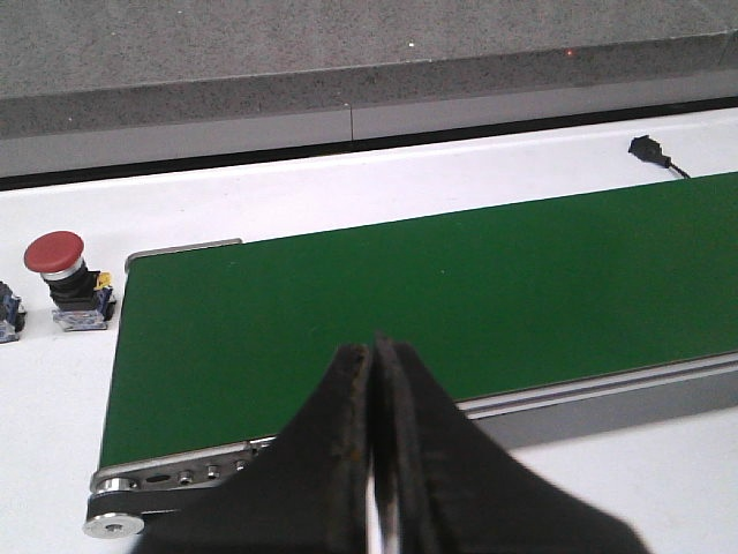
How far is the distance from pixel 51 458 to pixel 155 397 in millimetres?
108

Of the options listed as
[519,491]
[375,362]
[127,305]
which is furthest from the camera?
[127,305]

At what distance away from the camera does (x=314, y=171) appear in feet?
1.870

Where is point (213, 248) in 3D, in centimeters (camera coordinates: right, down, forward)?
(-11.0, -0.2, 39.8)

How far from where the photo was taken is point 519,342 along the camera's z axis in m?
0.337

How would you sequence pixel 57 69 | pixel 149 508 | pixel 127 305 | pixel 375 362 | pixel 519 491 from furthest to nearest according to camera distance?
pixel 57 69, pixel 127 305, pixel 149 508, pixel 375 362, pixel 519 491

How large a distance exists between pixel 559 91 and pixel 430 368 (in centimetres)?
38.4

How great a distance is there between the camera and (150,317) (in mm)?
358

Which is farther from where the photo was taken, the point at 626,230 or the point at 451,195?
the point at 451,195

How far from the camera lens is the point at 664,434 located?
0.364 metres

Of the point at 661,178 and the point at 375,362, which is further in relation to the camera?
the point at 661,178

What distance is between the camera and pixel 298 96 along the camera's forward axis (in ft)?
1.745

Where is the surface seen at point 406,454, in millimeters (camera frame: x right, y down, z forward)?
(5, 28, 80)

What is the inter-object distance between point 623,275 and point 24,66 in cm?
54.2

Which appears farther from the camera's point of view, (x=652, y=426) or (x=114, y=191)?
(x=114, y=191)

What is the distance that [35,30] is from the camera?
579 millimetres

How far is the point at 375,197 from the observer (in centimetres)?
53.9

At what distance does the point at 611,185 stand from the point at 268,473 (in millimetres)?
542

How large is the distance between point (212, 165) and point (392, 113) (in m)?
0.191

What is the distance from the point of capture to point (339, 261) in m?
0.387

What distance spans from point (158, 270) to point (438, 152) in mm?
317

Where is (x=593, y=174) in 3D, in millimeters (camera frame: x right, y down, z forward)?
(219, -75, 557)

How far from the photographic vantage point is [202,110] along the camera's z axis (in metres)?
0.528
